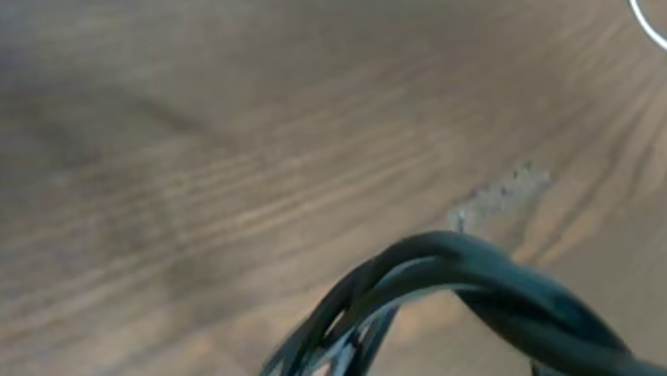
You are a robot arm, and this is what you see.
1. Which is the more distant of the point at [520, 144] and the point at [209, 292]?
the point at [520, 144]
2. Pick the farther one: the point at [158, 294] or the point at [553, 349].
the point at [158, 294]
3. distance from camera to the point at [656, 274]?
about 14.9 in
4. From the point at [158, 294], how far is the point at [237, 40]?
about 4.9 in
